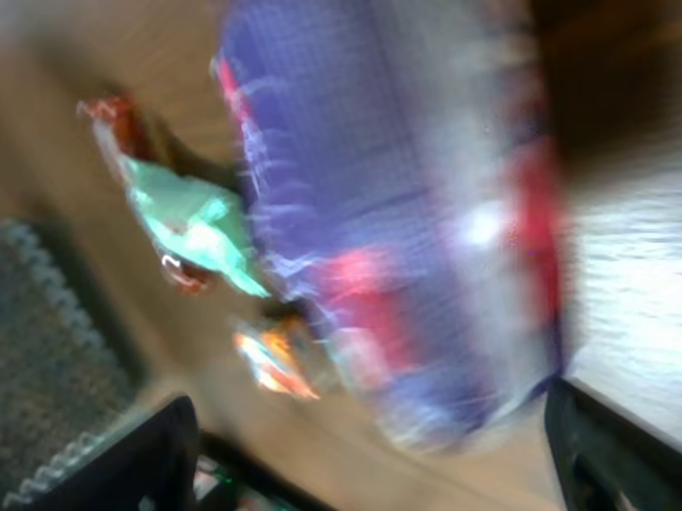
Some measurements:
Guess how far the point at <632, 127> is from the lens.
135 millimeters
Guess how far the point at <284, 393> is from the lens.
441 millimeters
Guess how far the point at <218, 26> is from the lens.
247 millimeters
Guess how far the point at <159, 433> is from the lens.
78 millimeters
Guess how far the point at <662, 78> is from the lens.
124 millimeters
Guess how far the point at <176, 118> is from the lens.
326 millimeters
